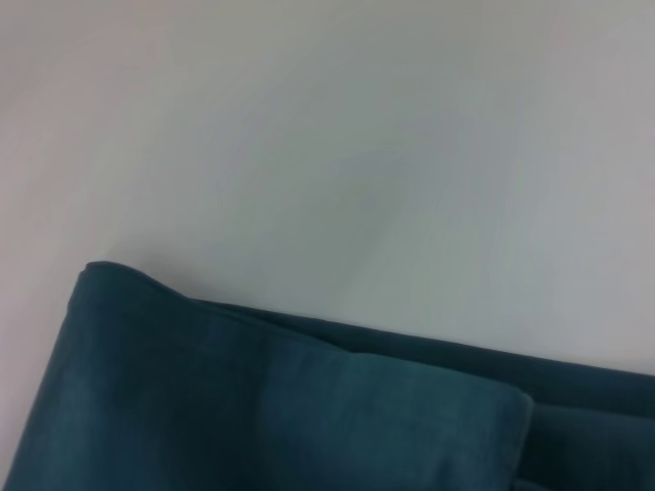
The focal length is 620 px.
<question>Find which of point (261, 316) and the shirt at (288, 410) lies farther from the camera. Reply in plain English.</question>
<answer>Of point (261, 316) and the shirt at (288, 410), the more remote from the camera is point (261, 316).</answer>
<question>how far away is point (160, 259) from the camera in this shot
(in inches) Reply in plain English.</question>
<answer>Point (160, 259) lies at roughly 12.7 inches from the camera.</answer>
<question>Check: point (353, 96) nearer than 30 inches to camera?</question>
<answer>Yes.</answer>
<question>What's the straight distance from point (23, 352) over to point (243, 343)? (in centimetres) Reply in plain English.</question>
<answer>Taking depth into account, point (23, 352) and point (243, 343) are 12.6 centimetres apart.</answer>
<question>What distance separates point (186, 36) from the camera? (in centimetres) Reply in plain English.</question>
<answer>The depth of point (186, 36) is 40.5 centimetres.</answer>
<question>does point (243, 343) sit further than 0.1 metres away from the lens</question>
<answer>Yes.</answer>
